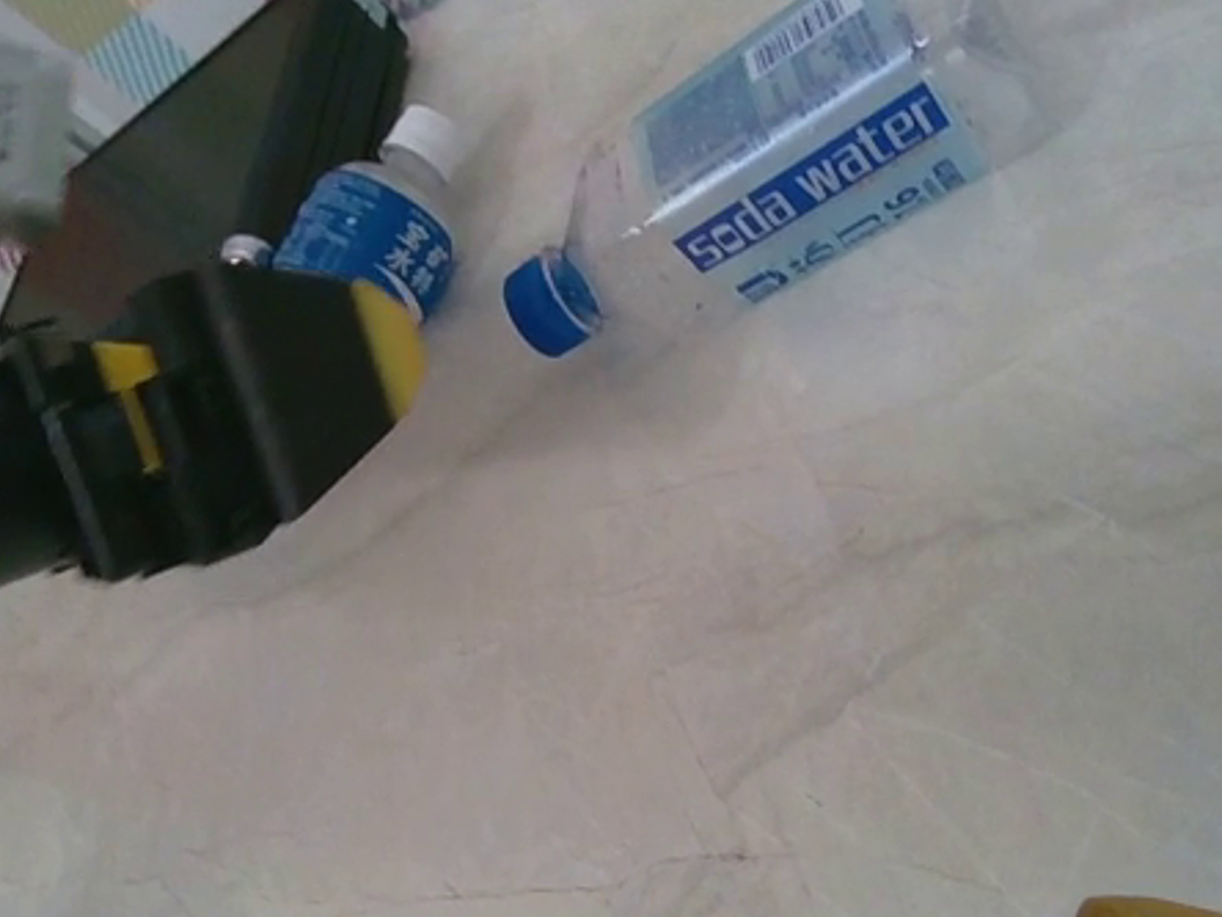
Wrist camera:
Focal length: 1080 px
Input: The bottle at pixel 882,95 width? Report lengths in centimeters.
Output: About 6.6 cm.
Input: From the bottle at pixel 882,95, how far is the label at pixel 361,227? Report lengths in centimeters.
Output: About 21.3 cm.
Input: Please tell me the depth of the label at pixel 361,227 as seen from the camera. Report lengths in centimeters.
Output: About 41.8 cm.
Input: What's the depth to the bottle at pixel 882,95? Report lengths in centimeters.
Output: About 26.8 cm.
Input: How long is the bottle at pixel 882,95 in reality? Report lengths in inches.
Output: About 6.2 in.
